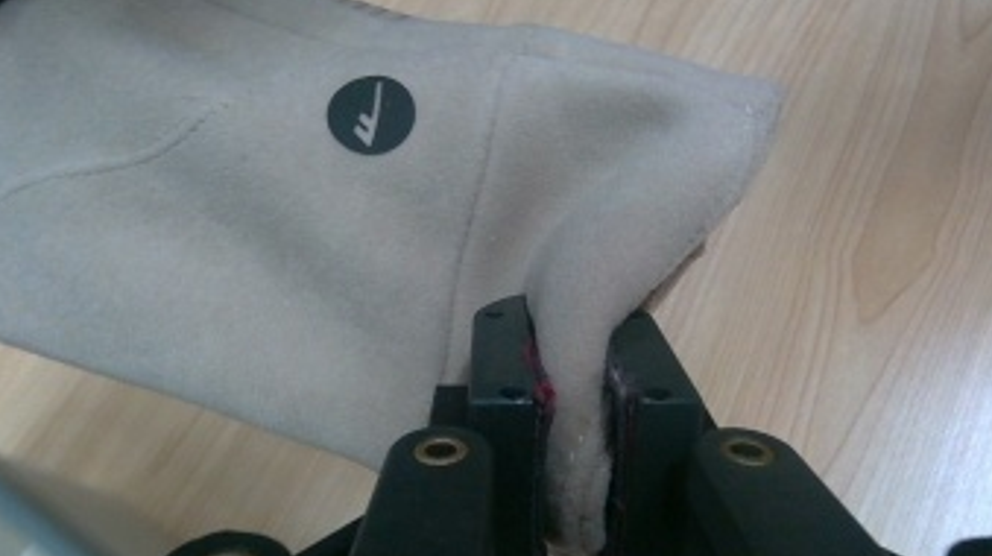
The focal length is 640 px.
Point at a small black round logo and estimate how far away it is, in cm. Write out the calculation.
Pixel: (378, 133)
Edge pixels: (329, 115), (414, 115)
Size in the image = 414 - 329 = 85 px
Physical size ≈ 1.8 cm
Depth = focal length · physical size / size in the image = 640 · 1.8 / 85 = 13.6 cm
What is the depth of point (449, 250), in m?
0.12
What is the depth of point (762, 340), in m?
0.21
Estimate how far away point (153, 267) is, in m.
0.12
